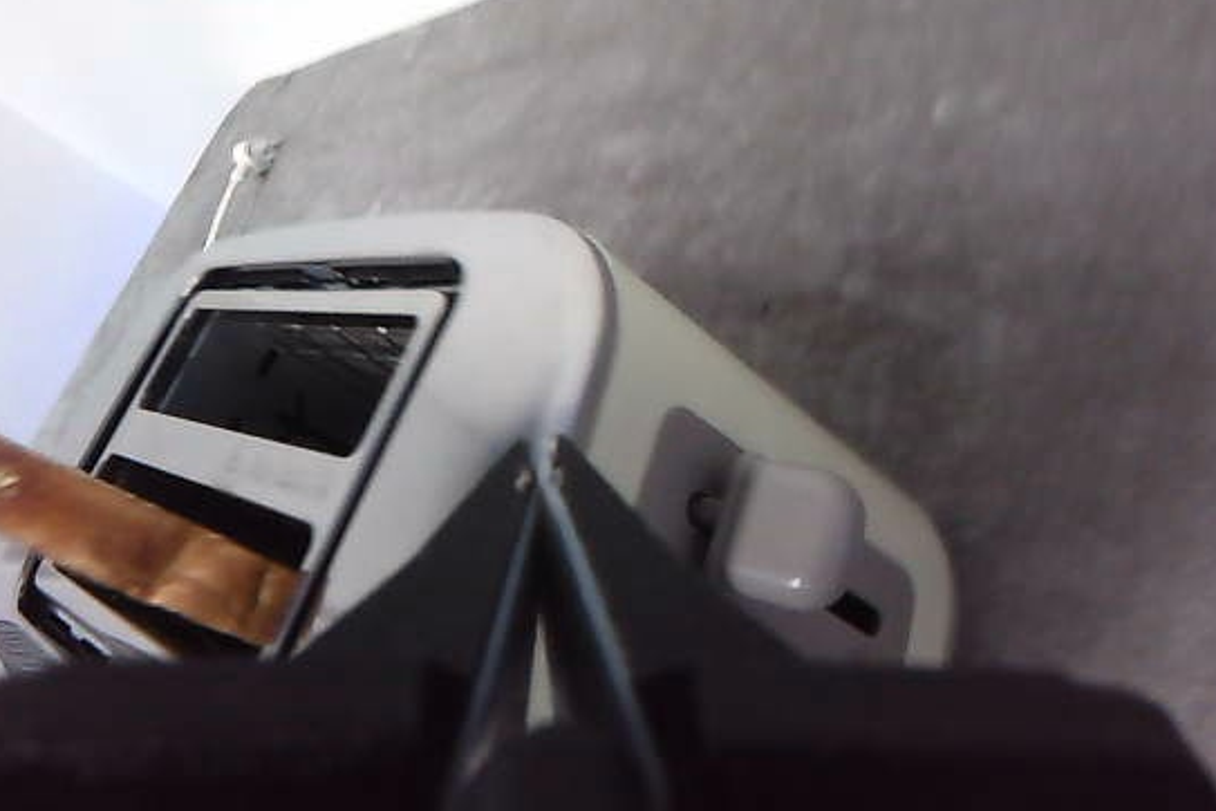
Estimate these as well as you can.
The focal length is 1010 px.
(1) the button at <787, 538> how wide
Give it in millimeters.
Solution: 28 mm.
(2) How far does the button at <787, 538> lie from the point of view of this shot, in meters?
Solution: 0.200 m.
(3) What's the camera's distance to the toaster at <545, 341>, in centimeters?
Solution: 20.8 cm.
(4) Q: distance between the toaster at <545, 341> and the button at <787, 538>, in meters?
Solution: 0.062 m.
